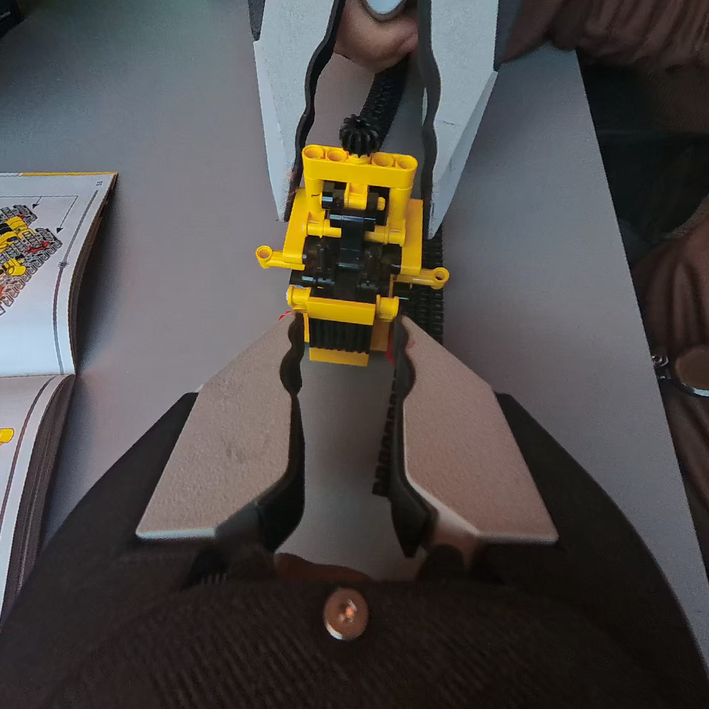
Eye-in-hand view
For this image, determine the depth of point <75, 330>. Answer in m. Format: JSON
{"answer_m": 0.162}
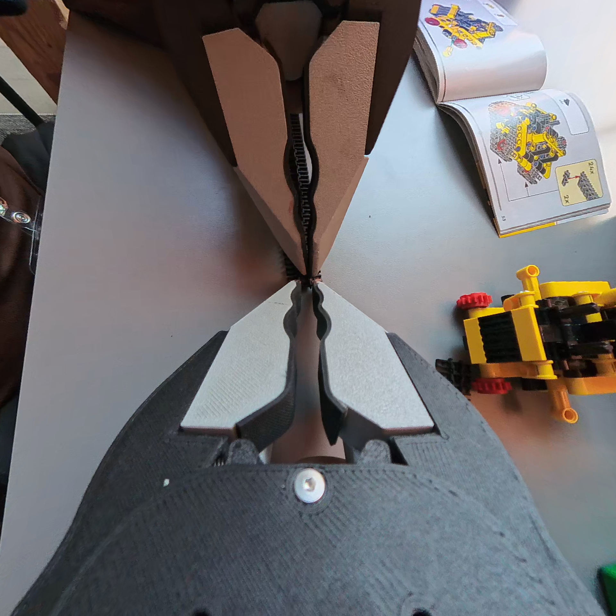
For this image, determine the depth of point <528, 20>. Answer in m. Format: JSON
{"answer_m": 0.243}
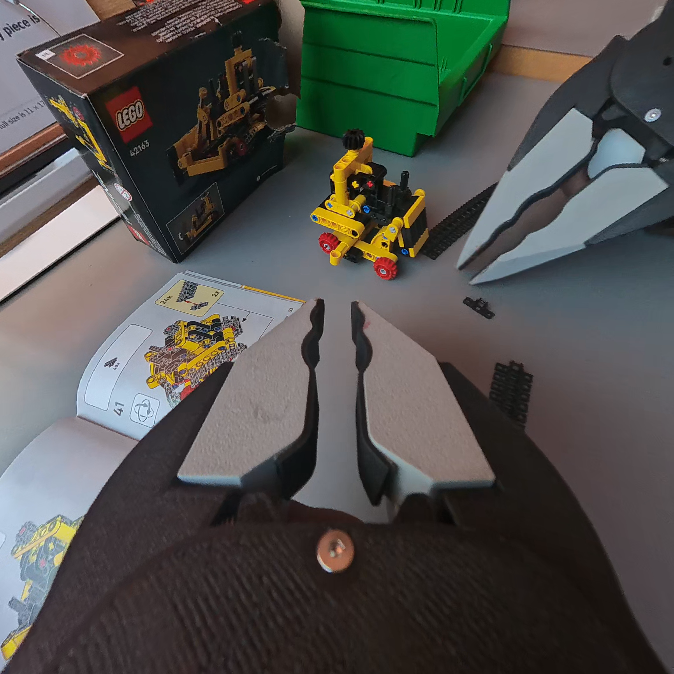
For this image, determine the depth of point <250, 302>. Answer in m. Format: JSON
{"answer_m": 0.222}
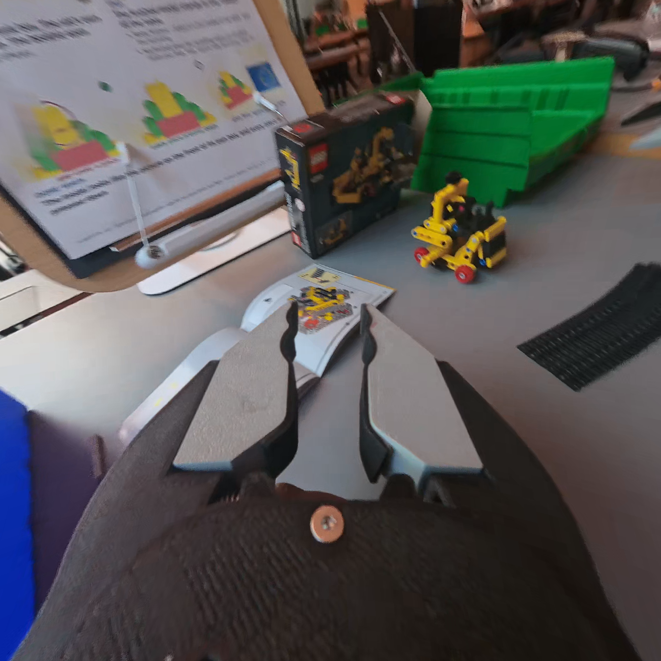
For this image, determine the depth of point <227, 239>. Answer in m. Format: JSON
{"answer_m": 0.382}
